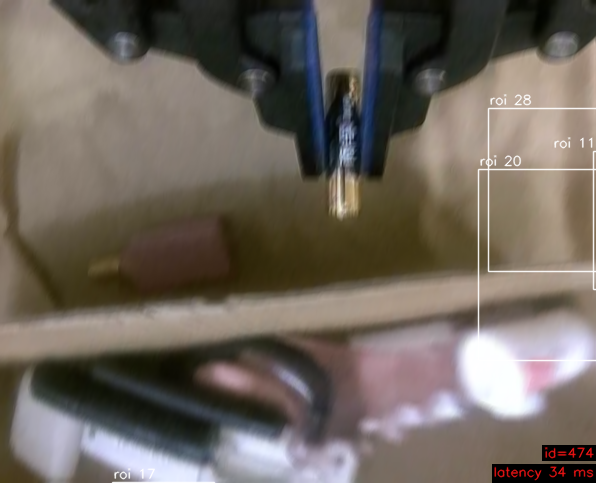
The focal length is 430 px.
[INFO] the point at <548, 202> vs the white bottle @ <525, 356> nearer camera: white bottle @ <525, 356>
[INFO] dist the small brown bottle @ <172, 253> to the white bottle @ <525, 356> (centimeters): 13.4
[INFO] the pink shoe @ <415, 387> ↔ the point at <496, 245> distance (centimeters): 7.3
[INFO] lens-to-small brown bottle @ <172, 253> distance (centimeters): 16.3
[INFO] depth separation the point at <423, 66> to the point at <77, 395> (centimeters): 5.2
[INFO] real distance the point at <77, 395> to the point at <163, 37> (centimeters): 11.6
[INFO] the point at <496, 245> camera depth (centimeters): 16.7
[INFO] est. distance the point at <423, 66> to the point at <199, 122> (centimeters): 11.0
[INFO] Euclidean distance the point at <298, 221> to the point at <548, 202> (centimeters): 10.9
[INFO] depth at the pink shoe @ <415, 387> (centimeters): 13.6
